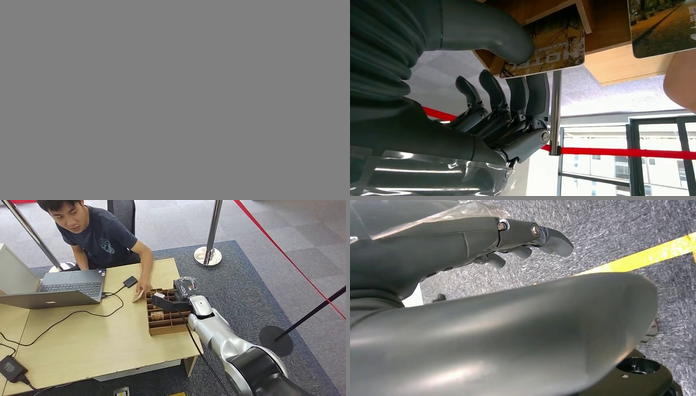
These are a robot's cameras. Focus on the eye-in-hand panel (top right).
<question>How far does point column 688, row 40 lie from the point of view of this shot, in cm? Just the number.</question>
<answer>6.8</answer>
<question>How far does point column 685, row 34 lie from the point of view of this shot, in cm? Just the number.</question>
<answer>6.9</answer>
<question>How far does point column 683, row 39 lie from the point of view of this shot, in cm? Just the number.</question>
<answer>6.9</answer>
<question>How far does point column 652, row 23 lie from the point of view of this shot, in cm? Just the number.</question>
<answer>7.5</answer>
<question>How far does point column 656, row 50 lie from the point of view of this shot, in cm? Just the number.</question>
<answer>7.2</answer>
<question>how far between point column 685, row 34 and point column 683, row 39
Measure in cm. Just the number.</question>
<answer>0.2</answer>
